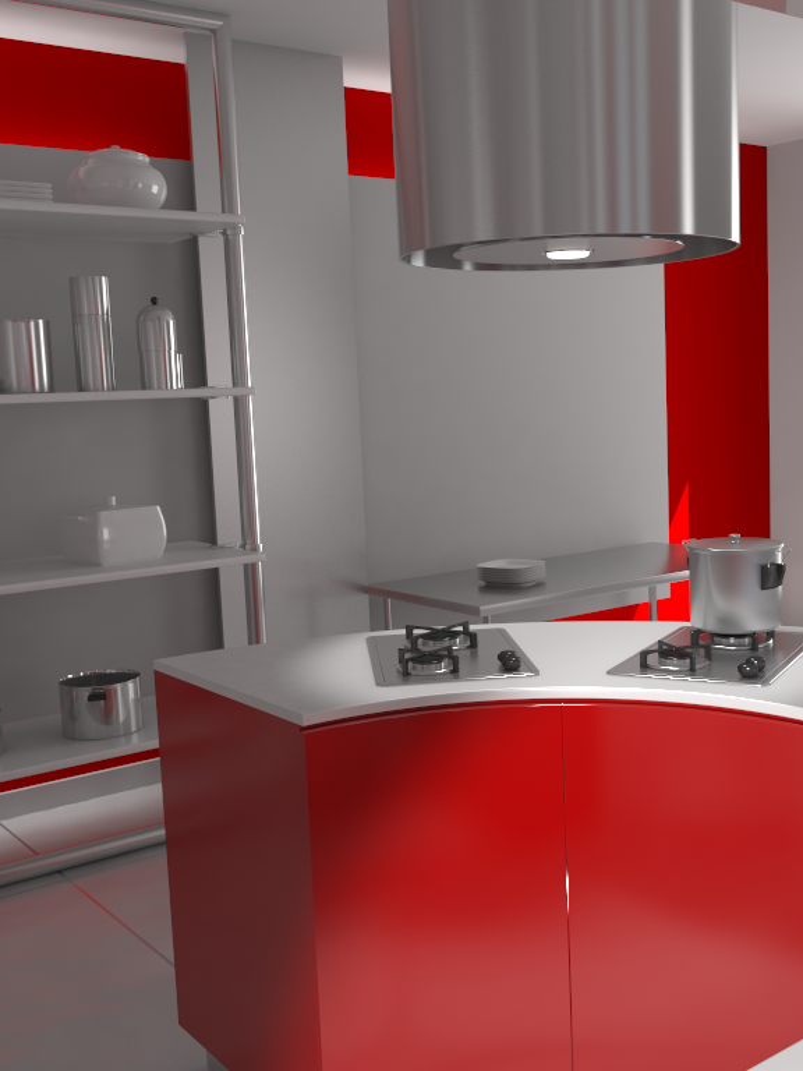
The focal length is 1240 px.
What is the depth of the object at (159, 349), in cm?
366.9
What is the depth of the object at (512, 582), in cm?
460.1
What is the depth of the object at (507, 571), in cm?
459.8
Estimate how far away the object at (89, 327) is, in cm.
359.6
